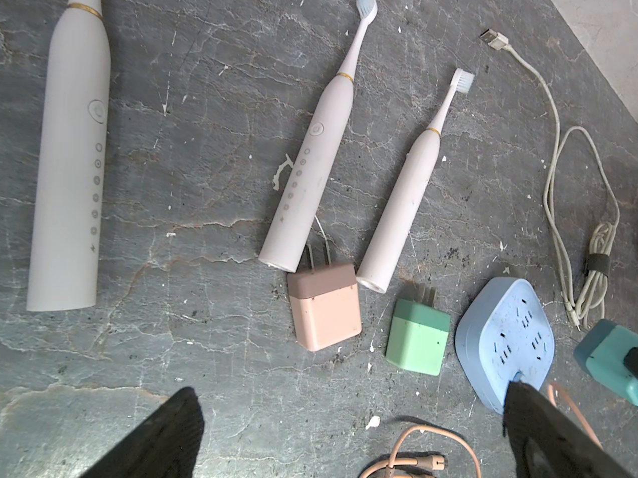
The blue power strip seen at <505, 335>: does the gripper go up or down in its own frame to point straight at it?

down

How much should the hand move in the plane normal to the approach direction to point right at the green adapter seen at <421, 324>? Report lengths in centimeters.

right by 4.9cm and down by 8.9cm

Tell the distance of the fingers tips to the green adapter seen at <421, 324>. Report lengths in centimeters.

16.4cm

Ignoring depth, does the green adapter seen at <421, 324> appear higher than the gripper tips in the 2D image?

yes

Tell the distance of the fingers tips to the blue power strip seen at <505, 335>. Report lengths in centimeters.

24.0cm

